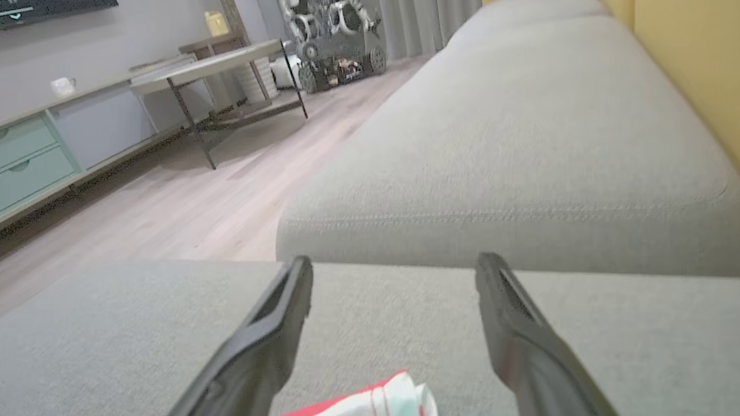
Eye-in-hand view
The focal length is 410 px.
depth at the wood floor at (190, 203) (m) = 1.7
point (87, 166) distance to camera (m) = 2.1
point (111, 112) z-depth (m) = 2.2
